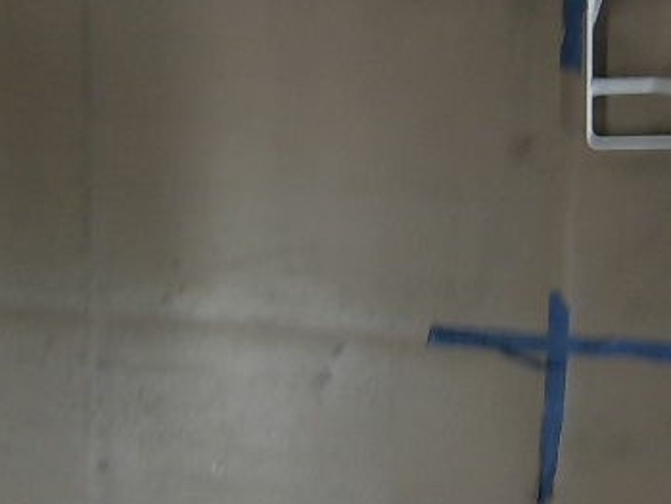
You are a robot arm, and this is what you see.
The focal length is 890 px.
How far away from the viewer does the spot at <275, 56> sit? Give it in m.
roughly 0.456 m
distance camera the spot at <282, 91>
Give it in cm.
roughly 45.7 cm
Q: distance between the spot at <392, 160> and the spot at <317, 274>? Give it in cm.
roughly 7.1 cm
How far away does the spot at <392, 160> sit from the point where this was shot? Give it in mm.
roughly 447 mm
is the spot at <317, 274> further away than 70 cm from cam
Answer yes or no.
no
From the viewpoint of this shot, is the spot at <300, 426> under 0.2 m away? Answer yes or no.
no
